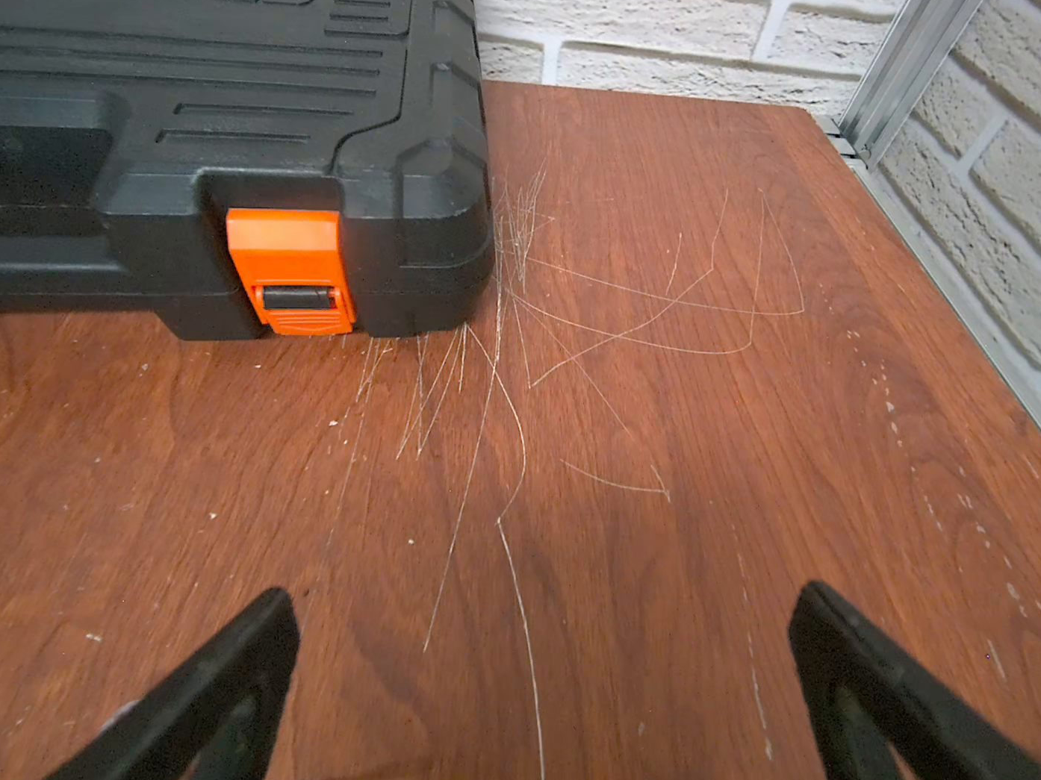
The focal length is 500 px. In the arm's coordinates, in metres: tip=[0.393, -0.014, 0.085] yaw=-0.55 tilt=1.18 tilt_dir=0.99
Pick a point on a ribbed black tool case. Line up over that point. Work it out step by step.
Ribbed black tool case: pixel (171, 107)
Where the gripper would land: (529, 680)
Offset right in the image ≈ -0.129 m
Offset up in the image ≈ 0.136 m
Image right, in the arm's axes = (cos(yaw), sin(yaw)) = (cos(-0.55), sin(-0.55)) = (0.853, -0.523)
Image up, in the arm's axes = (-sin(yaw), cos(yaw)) = (0.523, 0.853)
Move = offset right × image right + offset up × image up = -0.129 × (0.853, -0.523) + 0.136 × (0.523, 0.853) = (-0.039, 0.183) m
Target = tip + move = (0.393, -0.014) + (-0.039, 0.183) = (0.354, 0.169) m
Length of the move = √((-0.039)² + 0.183²) = 0.187 m
Lined up to begin with (within 0.02 m)? 0.187 ≥ 0.02, so no
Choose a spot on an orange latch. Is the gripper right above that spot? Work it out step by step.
Orange latch: pixel (285, 251)
Where the gripper would land: (529, 680)
Offset right in the image ≈ -0.087 m
Offset up in the image ≈ 0.102 m
Image right, in the arm's axes = (cos(yaw), sin(yaw)) = (cos(-0.55), sin(-0.55)) = (0.853, -0.523)
Image up, in the arm's axes = (-sin(yaw), cos(yaw)) = (0.523, 0.853)
Move = offset right × image right + offset up × image up = -0.087 × (0.853, -0.523) + 0.102 × (0.523, 0.853) = (-0.021, 0.133) m
Target = tip + move = (0.393, -0.014) + (-0.021, 0.133) = (0.372, 0.119) m
Length of the move = √((-0.021)² + 0.133²) = 0.135 m
Lined up (within 0.02 m)? 0.135 ≥ 0.02, so no
